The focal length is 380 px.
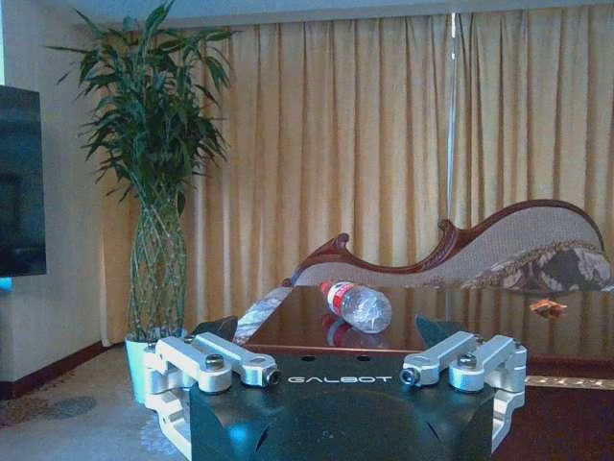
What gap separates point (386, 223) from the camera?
2.59m

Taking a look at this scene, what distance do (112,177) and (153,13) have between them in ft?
4.34

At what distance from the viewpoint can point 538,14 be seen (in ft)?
8.10

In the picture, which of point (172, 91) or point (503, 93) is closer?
point (172, 91)

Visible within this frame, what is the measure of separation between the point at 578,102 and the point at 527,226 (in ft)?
3.78

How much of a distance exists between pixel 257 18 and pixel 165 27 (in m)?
0.63

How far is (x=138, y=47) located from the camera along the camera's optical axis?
6.454 ft

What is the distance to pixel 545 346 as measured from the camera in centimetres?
51.7

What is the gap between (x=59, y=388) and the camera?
2.18m

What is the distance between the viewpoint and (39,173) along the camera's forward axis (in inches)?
75.83

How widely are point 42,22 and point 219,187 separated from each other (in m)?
1.42

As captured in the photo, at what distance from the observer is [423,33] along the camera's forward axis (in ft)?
8.26

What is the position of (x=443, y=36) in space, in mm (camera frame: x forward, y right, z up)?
(2504, 896, 1330)

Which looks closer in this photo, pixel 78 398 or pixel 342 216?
pixel 78 398

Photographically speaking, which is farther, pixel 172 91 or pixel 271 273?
pixel 271 273

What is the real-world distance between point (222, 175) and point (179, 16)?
1.07 metres

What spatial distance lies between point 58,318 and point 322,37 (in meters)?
2.53

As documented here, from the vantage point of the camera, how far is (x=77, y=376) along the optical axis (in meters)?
2.32

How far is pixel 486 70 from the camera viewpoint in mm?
2508

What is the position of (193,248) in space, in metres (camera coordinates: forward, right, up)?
(2.685, -0.828, -0.088)

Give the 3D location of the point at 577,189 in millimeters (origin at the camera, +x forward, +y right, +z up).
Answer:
(2459, 1756, 304)
